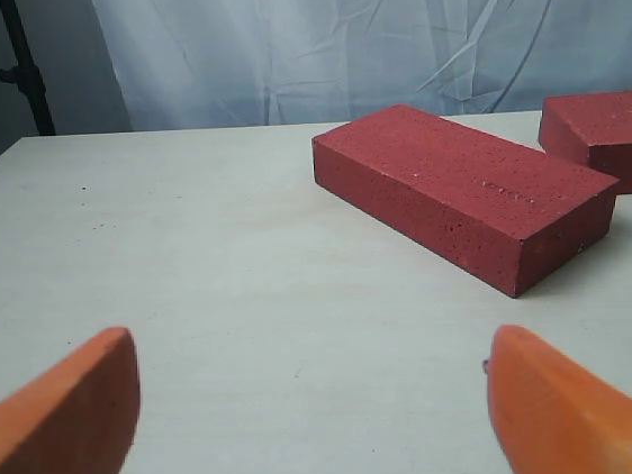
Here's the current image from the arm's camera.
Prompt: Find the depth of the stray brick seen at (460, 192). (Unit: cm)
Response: 43.0

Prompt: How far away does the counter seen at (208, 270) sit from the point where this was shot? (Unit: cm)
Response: 46.8

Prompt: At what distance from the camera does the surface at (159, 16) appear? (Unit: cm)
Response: 74.2

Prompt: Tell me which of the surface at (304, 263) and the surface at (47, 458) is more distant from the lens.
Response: surface at (304, 263)

